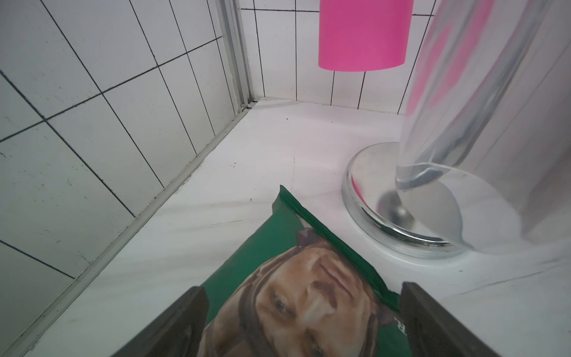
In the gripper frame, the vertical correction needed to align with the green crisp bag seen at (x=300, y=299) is 2.1 cm down.
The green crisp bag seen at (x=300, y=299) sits 11.4 cm from the camera.
